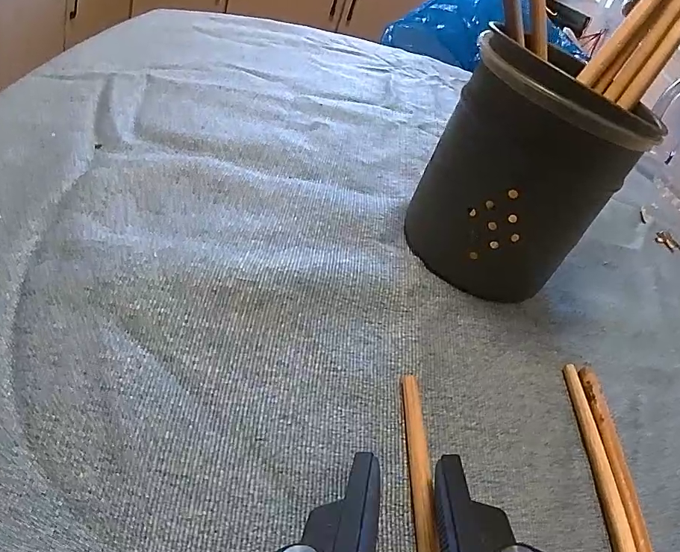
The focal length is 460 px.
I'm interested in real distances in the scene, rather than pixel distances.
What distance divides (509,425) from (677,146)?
43.6cm

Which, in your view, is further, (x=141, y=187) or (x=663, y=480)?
(x=141, y=187)

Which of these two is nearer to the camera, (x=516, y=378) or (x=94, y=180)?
(x=516, y=378)

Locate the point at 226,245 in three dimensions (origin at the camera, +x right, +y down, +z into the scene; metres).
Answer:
(-0.045, -0.013, 0.178)

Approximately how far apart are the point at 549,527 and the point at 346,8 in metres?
1.439

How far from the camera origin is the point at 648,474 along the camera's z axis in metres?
0.139

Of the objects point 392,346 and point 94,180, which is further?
point 94,180

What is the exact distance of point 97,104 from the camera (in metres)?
0.248

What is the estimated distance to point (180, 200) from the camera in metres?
0.194

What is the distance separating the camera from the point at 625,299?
0.224m

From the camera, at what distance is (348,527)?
8.4cm

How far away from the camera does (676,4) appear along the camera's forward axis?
0.475 ft

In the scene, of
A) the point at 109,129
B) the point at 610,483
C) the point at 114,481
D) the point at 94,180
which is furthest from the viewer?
the point at 109,129

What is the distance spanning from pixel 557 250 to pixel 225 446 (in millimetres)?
145

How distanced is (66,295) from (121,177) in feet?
0.248

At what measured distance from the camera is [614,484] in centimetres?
12.8

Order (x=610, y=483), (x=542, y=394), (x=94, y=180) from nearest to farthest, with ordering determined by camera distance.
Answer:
(x=610, y=483) < (x=542, y=394) < (x=94, y=180)

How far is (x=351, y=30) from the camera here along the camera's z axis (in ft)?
4.203

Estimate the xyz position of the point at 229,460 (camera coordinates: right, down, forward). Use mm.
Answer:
(-32, 49, 117)

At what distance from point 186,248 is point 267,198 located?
4.9 centimetres

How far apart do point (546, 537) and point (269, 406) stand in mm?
96

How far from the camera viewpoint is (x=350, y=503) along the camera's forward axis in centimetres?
9.3

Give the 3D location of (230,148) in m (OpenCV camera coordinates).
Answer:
(-0.059, -0.069, 0.233)
